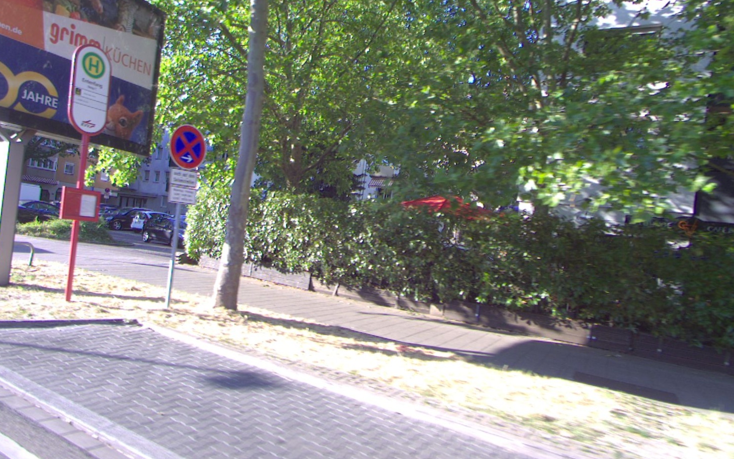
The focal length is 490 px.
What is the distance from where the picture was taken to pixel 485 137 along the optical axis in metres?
6.37

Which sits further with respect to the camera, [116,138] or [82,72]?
[116,138]

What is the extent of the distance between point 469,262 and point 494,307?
1.30 metres

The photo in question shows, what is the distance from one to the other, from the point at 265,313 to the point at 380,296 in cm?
408

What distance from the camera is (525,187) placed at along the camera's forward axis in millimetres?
6353

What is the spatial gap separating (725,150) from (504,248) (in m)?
4.09

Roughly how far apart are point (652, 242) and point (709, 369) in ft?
7.72

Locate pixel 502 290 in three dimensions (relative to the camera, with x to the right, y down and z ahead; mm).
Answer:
(2816, 1239, 10403)

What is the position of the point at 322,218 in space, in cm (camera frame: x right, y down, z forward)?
(-114, -26, 1259)

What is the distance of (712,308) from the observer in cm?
865

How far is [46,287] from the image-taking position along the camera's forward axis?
8.07 m

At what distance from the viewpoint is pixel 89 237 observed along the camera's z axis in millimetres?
19763

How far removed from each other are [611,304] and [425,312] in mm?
3741

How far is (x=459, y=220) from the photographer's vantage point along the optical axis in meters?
11.2

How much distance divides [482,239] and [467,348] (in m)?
3.12

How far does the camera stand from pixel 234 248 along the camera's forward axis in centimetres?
720

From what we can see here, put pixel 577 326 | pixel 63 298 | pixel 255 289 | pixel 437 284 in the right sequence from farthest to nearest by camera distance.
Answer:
pixel 255 289 > pixel 437 284 > pixel 577 326 > pixel 63 298

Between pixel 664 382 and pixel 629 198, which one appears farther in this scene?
pixel 664 382

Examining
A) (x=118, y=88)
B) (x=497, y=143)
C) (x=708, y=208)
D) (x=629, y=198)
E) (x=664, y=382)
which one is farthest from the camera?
(x=708, y=208)

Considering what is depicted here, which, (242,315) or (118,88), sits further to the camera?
(118,88)

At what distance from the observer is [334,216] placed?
38.7ft

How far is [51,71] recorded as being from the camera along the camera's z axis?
320 inches

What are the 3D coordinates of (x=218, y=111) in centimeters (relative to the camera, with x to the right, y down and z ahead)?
(-325, -248, 1071)
